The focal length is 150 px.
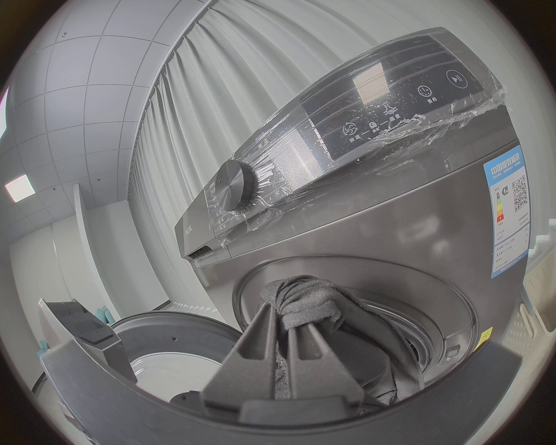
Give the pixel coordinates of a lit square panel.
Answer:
(19, 187)

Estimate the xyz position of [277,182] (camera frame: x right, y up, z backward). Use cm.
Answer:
(-0.1, 3.8, -14.4)

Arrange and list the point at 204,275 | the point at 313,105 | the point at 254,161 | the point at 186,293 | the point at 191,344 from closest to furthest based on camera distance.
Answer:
1. the point at 313,105
2. the point at 254,161
3. the point at 191,344
4. the point at 204,275
5. the point at 186,293

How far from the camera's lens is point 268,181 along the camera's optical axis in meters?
0.150

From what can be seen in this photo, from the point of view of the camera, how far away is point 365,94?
0.280 ft

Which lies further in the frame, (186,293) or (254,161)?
(186,293)

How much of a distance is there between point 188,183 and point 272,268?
1.161 meters

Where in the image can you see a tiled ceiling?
(70, 87)

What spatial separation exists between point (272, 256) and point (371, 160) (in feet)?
0.479

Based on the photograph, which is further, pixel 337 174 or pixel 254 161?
pixel 254 161

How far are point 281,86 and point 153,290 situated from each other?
435.5 centimetres

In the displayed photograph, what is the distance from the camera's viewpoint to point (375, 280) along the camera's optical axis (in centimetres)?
13.4

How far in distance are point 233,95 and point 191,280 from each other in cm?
193.2

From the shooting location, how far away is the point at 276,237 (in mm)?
170

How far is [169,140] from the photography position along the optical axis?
1120 millimetres

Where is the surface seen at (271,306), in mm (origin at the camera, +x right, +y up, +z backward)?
(-4, -47, -77)

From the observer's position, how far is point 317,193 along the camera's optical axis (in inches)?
5.08

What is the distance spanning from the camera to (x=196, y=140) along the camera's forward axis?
92.6cm

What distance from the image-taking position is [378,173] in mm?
100
